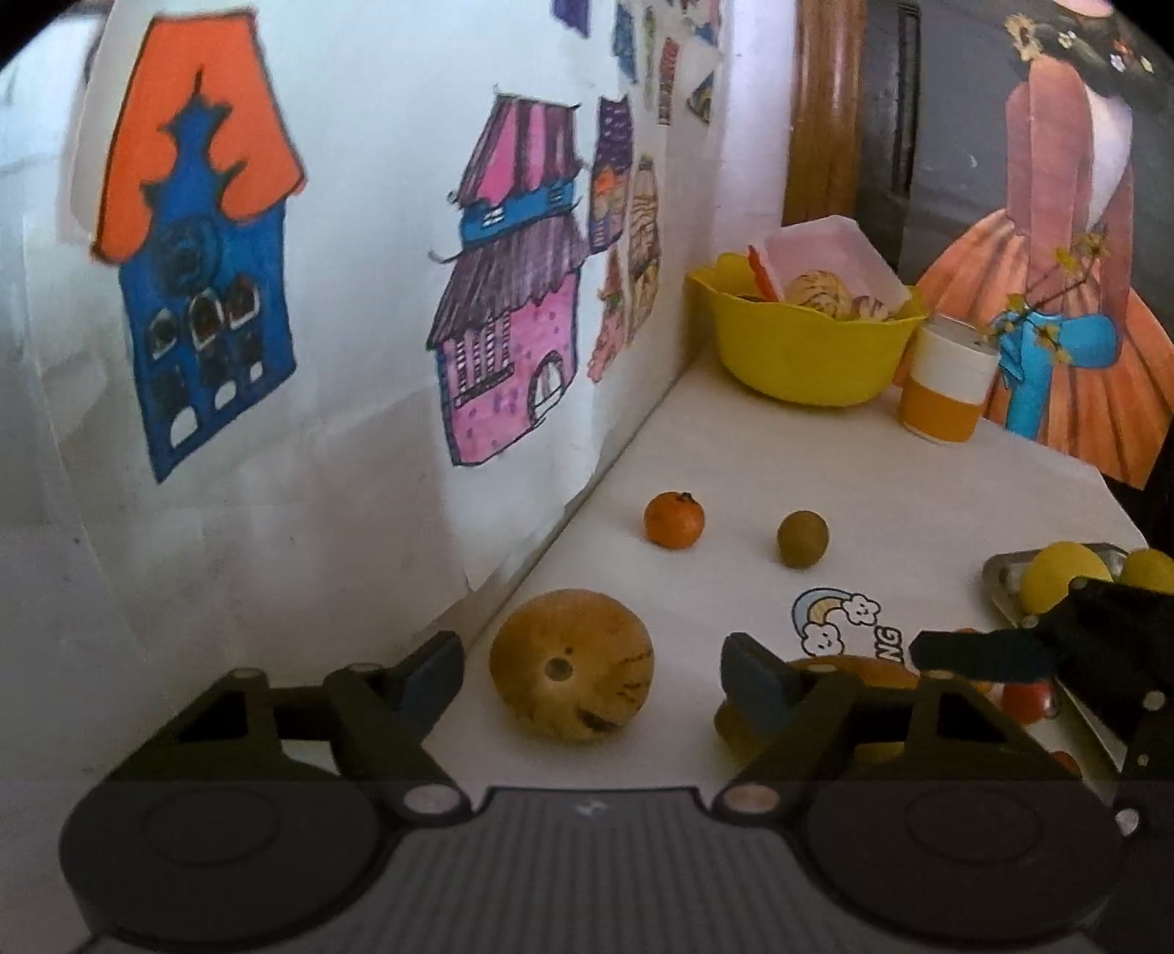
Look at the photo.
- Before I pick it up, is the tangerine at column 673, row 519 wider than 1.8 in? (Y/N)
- N.
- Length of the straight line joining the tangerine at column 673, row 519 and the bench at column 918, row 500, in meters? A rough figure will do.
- That's roughly 0.20 m.
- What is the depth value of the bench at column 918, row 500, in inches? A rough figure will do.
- 13 in, roughly.
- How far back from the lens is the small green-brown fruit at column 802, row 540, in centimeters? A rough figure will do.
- Approximately 25 cm.
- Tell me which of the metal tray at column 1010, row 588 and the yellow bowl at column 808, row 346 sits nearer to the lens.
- The metal tray is closer to the camera.
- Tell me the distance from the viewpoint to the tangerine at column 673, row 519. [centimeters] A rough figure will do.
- Roughly 26 cm from the viewpoint.
